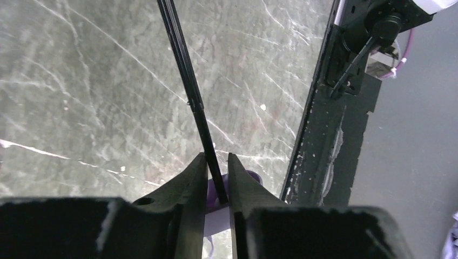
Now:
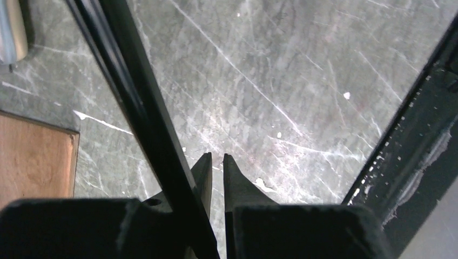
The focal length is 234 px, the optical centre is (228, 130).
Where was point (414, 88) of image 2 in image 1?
[310, 99]
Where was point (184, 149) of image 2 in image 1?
[123, 168]
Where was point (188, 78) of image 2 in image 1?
[126, 100]
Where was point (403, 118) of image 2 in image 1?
[308, 122]
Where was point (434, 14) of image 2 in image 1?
[308, 49]
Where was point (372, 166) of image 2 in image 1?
[295, 165]
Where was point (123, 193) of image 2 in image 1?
hidden
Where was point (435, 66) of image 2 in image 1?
[318, 82]
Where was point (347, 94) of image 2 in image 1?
[263, 106]
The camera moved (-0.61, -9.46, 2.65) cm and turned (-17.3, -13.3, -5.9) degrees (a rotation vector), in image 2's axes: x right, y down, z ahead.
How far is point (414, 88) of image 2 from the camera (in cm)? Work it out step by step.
Match in image 1: (310, 99)
Lens distortion: small
With the camera's turn undone = (310, 99) rotated by (17.3, 13.3, 5.9) degrees = (397, 26)
Disparity in y = 26 - 88 = -62 px
Pixels from centre = 26 - 130 = -104 px
Depth = (focal length * move down - pixels from centre * move ahead) / disparity = (234 * (-9.46) - (-104) * 2.65) / (-62) = (-2213.64 - (-275.6)) / (-62) = -1938.04 / (-62) = 31.3 cm
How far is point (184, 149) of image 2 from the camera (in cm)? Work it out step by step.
Match in image 1: (123, 168)
Lens distortion: small
With the camera's turn undone = (123, 168) rotated by (17.3, 13.3, 5.9) degrees = (184, 89)
Disparity in y = 89 - 149 = -60 px
Pixels from centre = 89 - 130 = -41 px
Depth = (focal length * move down - pixels from centre * move ahead) / disparity = (234 * (-9.46) - (-41) * 2.65) / (-60) = (-2213.64 - (-108.65)) / (-60) = -2104.99 / (-60) = 35.1 cm
